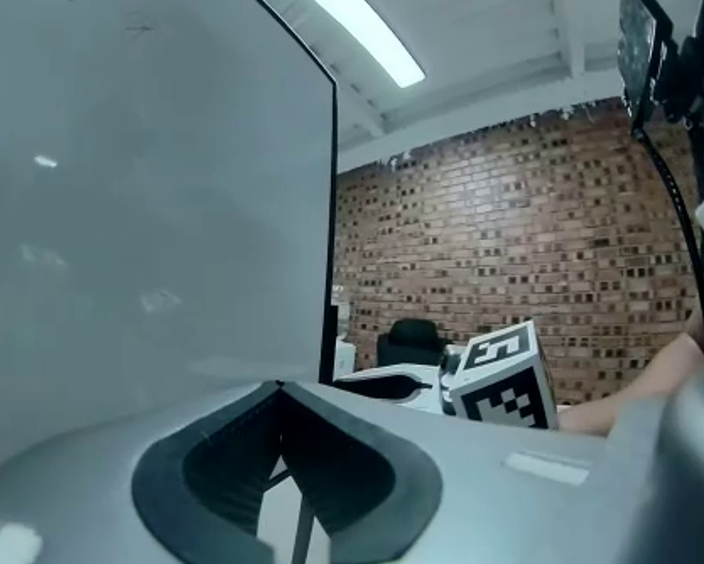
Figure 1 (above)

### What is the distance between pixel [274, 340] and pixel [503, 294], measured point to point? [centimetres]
166.2cm.

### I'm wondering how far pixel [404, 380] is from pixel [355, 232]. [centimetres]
214.7cm.

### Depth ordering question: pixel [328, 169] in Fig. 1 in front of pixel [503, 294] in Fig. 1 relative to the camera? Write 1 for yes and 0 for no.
1

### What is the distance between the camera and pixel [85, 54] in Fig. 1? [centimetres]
9.9cm.

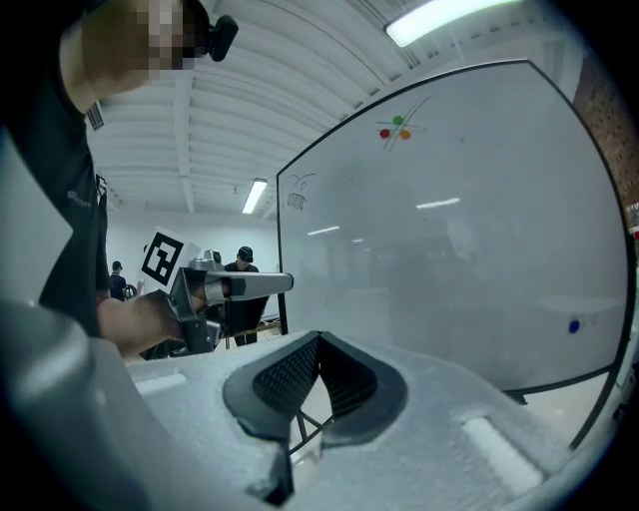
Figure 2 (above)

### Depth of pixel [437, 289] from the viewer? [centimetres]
28.6cm.

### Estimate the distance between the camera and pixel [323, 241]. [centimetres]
51.9cm.

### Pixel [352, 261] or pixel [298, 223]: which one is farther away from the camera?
Pixel [298, 223].

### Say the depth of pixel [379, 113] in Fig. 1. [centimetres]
221.4cm.

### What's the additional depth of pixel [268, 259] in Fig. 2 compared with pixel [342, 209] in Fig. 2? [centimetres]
318.8cm.

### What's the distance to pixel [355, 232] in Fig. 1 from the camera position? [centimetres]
233.1cm.

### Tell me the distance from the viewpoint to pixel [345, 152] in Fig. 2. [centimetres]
45.7cm.

